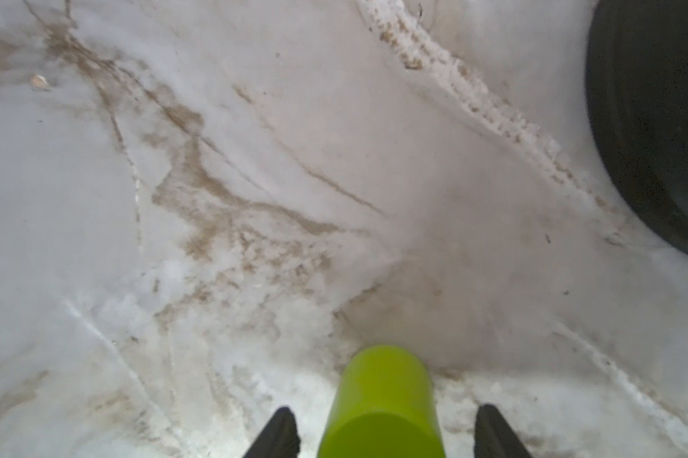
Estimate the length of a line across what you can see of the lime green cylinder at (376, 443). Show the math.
Actual size ≈ 2.8 cm
Edges: (317, 455), (439, 432)
Size in the image = √((439 - 317)² + (455 - 432)²) = 124 px
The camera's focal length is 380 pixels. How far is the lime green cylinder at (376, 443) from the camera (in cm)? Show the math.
Distance from the camera = focal length · actual size / size in the image = 380 · 2.8 / 124 = 8.6 cm
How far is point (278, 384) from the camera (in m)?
0.122
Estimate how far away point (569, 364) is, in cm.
11.9
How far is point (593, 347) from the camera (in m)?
0.118
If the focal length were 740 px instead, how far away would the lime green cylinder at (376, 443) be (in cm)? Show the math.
Distance from the camera = focal length · actual size / size in the image = 740 · 2.8 / 124 = 16.7 cm
